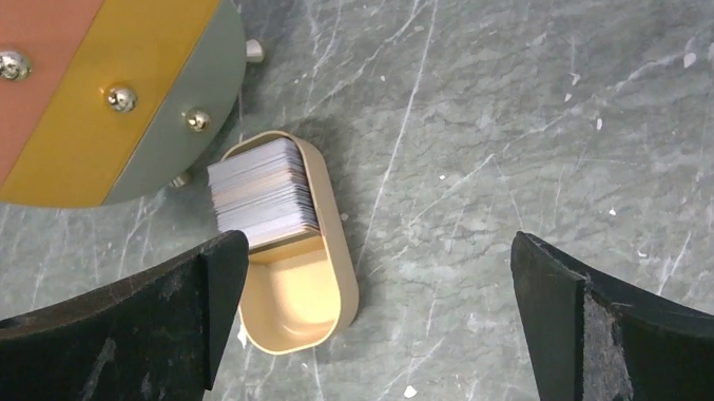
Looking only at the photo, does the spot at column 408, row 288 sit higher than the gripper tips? No.
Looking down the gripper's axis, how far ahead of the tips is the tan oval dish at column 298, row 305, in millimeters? Close to 108 millimeters.
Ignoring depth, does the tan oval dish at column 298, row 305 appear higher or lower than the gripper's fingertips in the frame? The tan oval dish at column 298, row 305 is lower in the frame.
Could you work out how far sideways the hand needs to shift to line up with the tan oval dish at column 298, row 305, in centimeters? That's 8.5 centimeters to the left.
